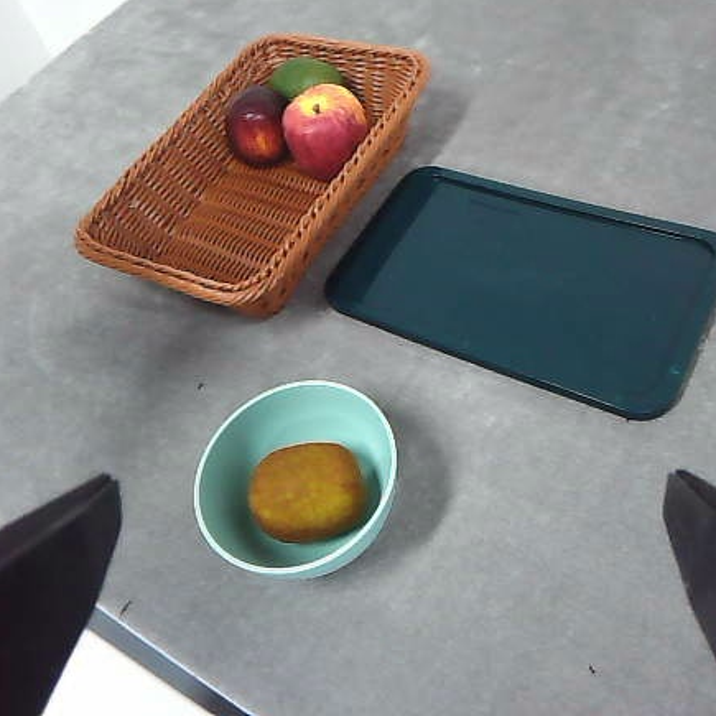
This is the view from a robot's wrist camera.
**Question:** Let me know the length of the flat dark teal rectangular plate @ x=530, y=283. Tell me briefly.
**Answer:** Roughly 26.9 cm.

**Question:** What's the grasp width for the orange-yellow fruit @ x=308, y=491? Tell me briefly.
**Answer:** Best guess: 6.9 cm.

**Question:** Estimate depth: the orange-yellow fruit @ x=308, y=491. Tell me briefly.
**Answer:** Estimated at 42.8 cm.

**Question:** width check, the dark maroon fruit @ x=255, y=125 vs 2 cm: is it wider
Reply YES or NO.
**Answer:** YES

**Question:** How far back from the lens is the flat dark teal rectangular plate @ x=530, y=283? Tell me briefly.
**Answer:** 54.0 cm, roughly.

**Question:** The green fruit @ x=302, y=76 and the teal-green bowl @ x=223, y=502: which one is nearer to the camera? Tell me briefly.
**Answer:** I'd say the teal-green bowl.

